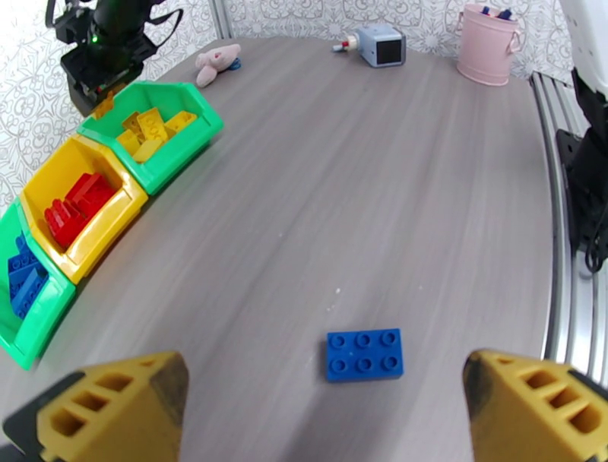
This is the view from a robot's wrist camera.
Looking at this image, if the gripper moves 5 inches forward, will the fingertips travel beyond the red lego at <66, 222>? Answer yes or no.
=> No.
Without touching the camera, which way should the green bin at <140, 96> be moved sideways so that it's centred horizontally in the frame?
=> Right.
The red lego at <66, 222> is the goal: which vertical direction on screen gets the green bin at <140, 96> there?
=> Down.
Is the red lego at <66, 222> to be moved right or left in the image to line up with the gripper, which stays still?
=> Right.
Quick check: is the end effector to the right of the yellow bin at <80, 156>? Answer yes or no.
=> Yes.
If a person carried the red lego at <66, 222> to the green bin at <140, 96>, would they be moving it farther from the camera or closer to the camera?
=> Farther.
